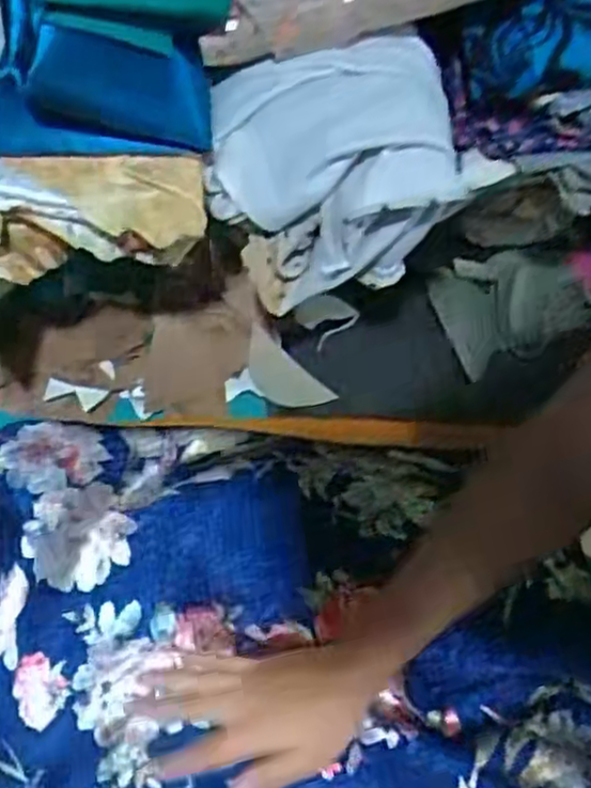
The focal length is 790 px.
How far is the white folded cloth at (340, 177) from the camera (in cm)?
62.3
